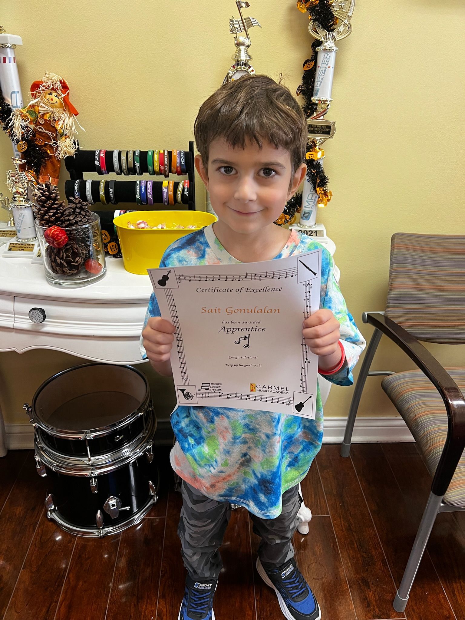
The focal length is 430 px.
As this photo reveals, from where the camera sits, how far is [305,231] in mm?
1288

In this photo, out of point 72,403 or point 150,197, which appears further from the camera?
point 72,403

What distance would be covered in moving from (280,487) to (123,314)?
1.75ft

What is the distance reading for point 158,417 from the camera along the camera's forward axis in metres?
1.62

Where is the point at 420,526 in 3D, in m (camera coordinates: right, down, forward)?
(0.46, 0.53, 1.05)

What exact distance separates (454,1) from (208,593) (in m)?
1.65

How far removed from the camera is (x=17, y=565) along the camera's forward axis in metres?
1.23

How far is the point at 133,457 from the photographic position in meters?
1.26

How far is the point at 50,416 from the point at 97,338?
1.54 feet

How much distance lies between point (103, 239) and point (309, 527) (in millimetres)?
1093

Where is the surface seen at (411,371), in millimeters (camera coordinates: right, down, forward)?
(549, 189, 1312)

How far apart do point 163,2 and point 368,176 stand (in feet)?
2.38

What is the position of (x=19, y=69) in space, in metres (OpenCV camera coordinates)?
(-0.57, -0.64, 1.14)

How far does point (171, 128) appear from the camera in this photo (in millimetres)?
1209

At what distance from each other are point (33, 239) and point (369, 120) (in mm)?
1015

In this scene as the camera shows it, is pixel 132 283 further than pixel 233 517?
No

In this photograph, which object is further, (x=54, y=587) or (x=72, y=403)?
(x=72, y=403)

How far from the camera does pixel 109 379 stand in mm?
1450

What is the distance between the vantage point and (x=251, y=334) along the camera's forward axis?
714 millimetres

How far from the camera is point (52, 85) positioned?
110 centimetres

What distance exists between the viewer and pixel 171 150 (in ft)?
3.88
